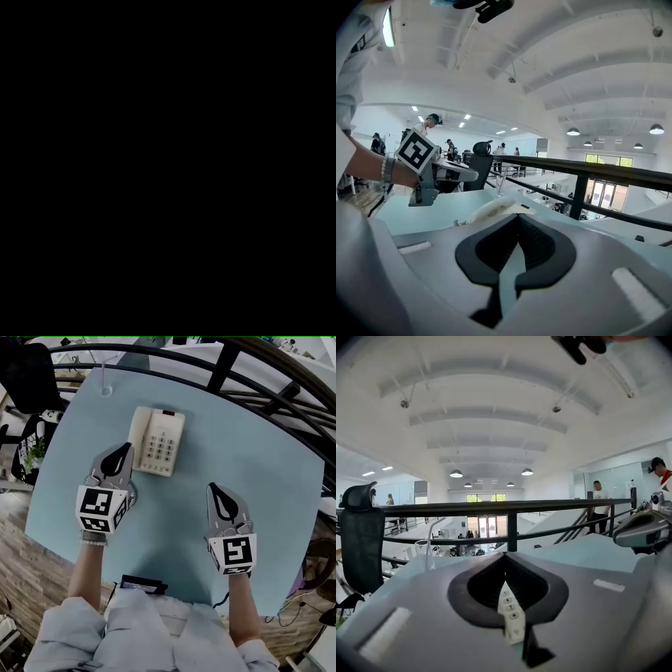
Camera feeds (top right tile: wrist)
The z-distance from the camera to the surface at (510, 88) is 3.21 meters.
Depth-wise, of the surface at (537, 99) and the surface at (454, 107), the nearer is the surface at (454, 107).
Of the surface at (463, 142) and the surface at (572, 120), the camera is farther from the surface at (463, 142).
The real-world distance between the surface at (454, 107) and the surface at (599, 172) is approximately 3.54 meters.
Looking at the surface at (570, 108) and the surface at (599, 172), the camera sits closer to the surface at (599, 172).
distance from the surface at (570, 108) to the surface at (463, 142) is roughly 6.15 meters
